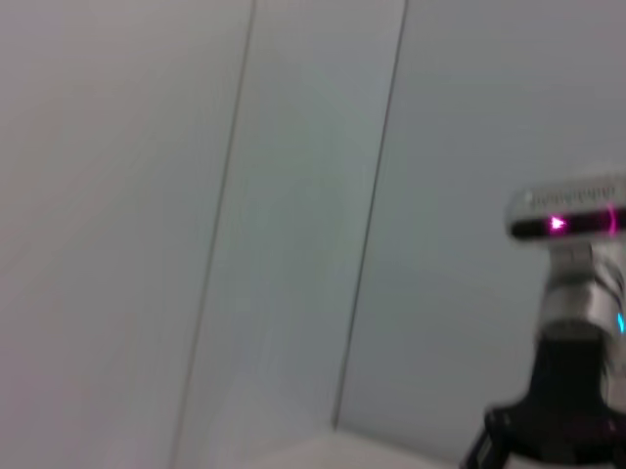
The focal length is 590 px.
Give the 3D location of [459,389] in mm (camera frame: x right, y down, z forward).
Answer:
(225, 225, 882)

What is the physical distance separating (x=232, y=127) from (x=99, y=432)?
31.7 cm

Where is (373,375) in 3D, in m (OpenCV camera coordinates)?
(0.105, 0.219, 0.940)

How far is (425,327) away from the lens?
2.984ft

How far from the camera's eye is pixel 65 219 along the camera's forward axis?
18.12 inches

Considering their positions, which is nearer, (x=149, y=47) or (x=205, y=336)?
(x=149, y=47)

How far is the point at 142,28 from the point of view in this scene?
49.6 cm

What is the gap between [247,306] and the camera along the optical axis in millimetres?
692

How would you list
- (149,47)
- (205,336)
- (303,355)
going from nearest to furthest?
(149,47)
(205,336)
(303,355)

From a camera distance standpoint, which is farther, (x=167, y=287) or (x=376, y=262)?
(x=376, y=262)

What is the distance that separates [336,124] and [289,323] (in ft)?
0.915

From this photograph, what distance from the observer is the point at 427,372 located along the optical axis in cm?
90.3

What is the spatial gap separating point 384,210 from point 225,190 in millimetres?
388

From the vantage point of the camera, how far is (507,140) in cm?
88.4

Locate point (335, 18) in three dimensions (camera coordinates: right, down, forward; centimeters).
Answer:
(3.8, -28.3, 77.3)

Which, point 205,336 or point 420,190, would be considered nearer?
point 205,336

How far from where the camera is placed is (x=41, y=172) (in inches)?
17.19

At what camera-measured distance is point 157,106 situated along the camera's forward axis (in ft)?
1.717

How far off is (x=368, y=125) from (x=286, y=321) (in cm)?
32.9

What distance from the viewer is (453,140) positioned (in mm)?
915

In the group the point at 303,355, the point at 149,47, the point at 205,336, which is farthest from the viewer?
the point at 303,355

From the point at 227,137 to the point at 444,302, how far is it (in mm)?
455

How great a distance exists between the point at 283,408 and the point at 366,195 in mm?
346
